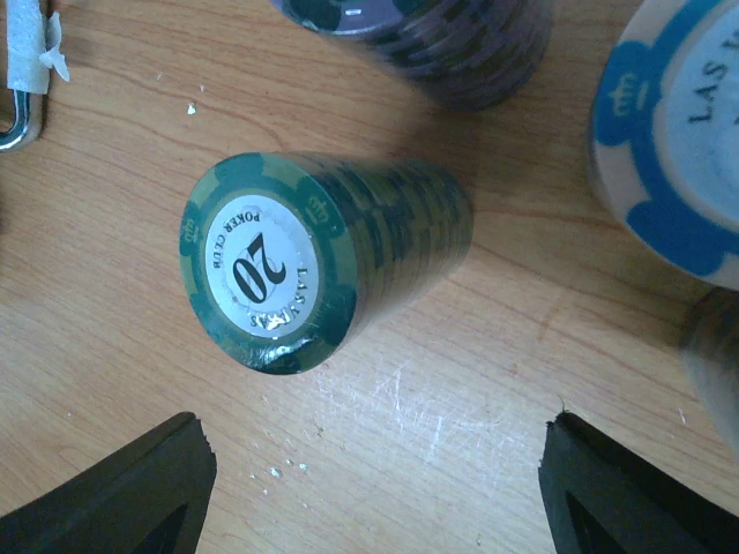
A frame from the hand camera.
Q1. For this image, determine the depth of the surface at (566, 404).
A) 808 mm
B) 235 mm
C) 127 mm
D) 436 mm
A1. C) 127 mm

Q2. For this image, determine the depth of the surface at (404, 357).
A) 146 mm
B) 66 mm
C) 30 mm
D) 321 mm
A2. A) 146 mm

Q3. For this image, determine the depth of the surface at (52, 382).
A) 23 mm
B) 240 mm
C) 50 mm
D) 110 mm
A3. B) 240 mm

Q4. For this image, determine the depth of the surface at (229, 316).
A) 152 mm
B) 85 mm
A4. B) 85 mm

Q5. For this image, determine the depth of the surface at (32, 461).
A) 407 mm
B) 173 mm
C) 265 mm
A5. C) 265 mm

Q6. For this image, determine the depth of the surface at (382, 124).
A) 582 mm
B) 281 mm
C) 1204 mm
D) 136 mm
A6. D) 136 mm

